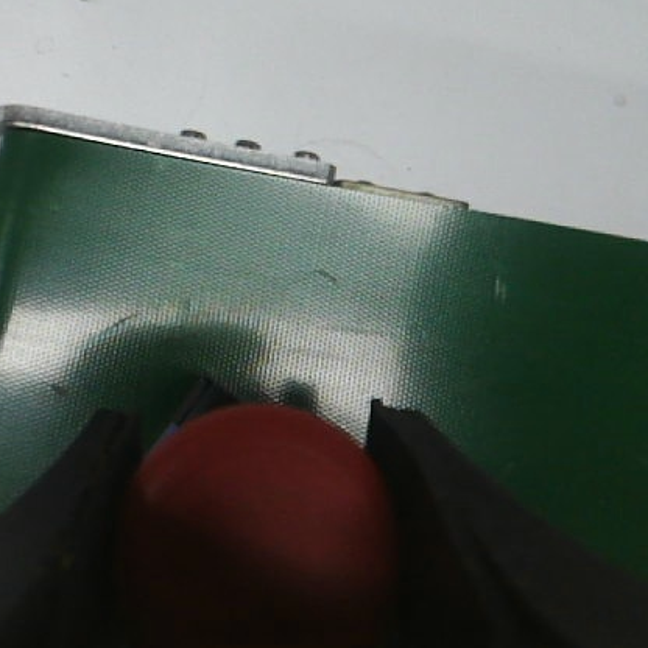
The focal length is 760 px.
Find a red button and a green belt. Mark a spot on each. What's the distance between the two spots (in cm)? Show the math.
Red button: pixel (257, 547), depth: about 10.2 cm
Green belt: pixel (528, 352), depth: about 17.7 cm
Offset in the image plane: about 6.6 cm
Depth offset = 17.7 - 10.2 = 7.5 cm
Total distance = sqrt(offset in the image plane^2 + depth offset^2) = sqrt(6.6^2 + 7.5^2) = 10.0 cm
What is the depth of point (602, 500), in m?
0.17
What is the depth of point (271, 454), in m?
0.11
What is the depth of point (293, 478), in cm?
10.5
